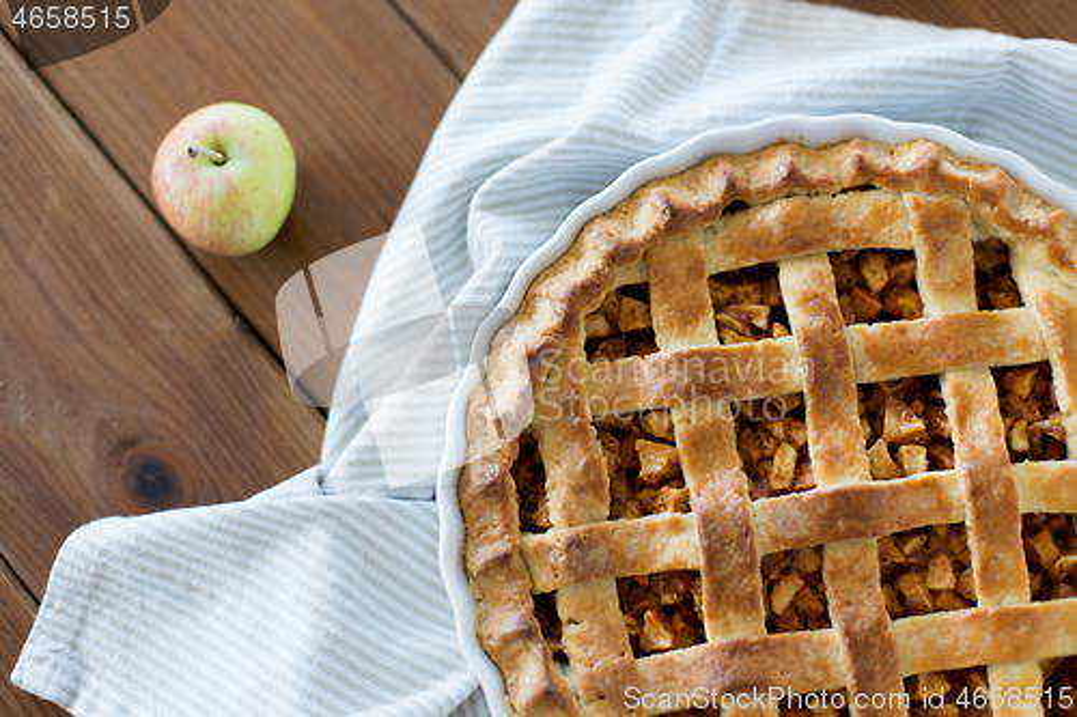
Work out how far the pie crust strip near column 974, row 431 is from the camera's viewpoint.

53 centimeters.

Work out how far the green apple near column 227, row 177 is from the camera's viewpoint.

60 centimeters.

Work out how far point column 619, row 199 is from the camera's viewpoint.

56 centimeters.

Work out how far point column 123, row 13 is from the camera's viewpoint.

65 centimeters.

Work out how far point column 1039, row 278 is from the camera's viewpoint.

55 centimeters.

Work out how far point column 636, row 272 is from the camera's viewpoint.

55 centimeters.

